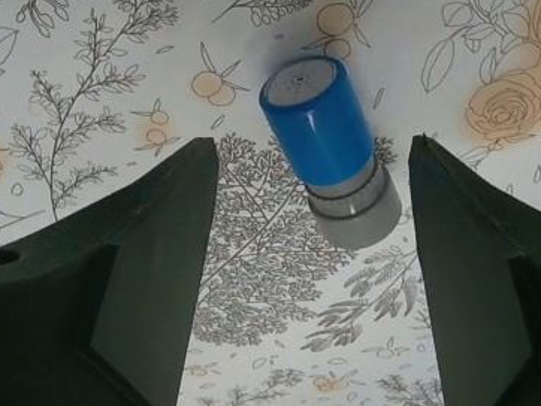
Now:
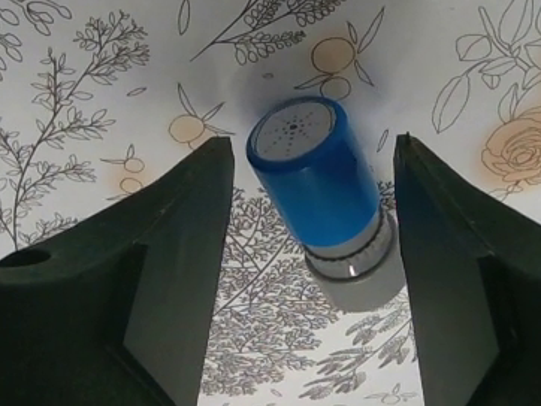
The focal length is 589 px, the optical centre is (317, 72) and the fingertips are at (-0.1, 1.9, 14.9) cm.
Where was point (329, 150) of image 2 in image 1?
[330, 99]
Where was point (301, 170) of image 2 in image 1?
[306, 114]
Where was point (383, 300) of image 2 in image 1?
[376, 238]
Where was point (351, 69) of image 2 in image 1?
[351, 32]
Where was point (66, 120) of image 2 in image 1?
[102, 74]
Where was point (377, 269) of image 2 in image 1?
[371, 209]
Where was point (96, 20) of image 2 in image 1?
out of view
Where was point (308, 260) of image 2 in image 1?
[310, 201]
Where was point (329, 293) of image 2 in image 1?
[329, 238]
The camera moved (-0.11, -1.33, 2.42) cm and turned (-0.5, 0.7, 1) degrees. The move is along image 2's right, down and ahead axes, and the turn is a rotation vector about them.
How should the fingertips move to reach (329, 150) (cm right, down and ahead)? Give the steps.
Match in image 1: (330, 99)
Lens distortion: small
Without the rotation = (330, 99) rotated by (0.5, -0.7, -1) degrees = (323, 94)
Disparity in y = 94 - 150 = -56 px
Pixels from centre = 94 - 72 = 22 px
Depth = (focal length * move down - pixels from centre * move ahead) / disparity = (589 * (-1.33) - 22 * 2.42) / (-56) = (-783.37 - 53.24) / (-56) = -836.61 / (-56) = 14.9 cm
Right of the camera = (x - centre x) * depth / focal length = (329 - 317) * 14.9 / 589 = 0.3 cm
Down from the camera = (y - centre y) * depth / focal length = (150 - 72) * 14.9 / 589 = 2.0 cm
Offset = (right, down, depth) - fingertips = (0.3, 2.0, 14.9) - (-0.1, 1.9, 14.9) = (0.4, 0.1, 0.0) cm
If I closed now, would that point be between the fingertips? yes
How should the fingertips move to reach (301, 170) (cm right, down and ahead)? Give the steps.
Match in image 1: (306, 114)
Lens distortion: small
Without the rotation = (306, 114) rotated by (0.5, -0.7, -1) degrees = (299, 109)
Disparity in y = 109 - 170 = -61 px
Pixels from centre = 109 - 72 = 37 px
Depth = (focal length * move down - pixels from centre * move ahead) / disparity = (589 * (-1.33) - 37 * 2.42) / (-61) = (-783.37 - 89.54) / (-61) = -872.91 / (-61) = 14.3 cm
Right of the camera = (x - centre x) * depth / focal length = (301 - 317) * 14.3 / 589 = -0.4 cm
Down from the camera = (y - centre y) * depth / focal length = (170 - 72) * 14.3 / 589 = 2.4 cm
Offset = (right, down, depth) - fingertips = (-0.4, 2.4, 14.3) - (-0.1, 1.9, 14.9) = (-0.3, 0.5, -0.6) cm
If I closed now, would that point be between the fingertips? yes
